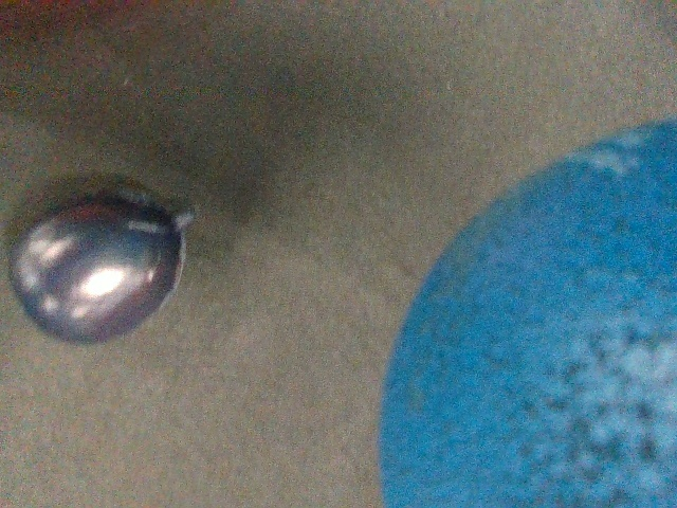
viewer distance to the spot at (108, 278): 19 cm
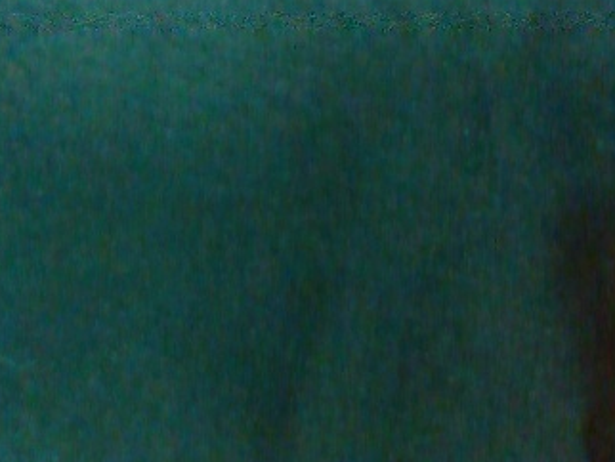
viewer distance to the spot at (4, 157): 16 cm
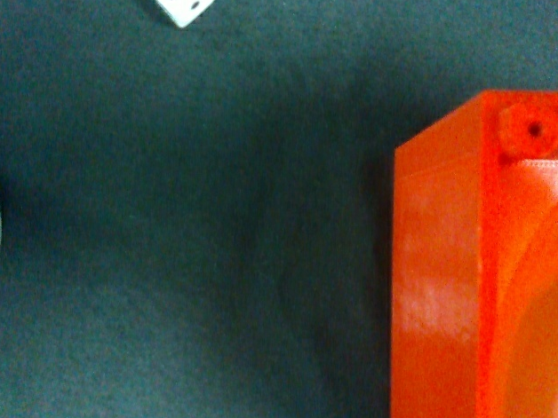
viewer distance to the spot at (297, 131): 17 cm
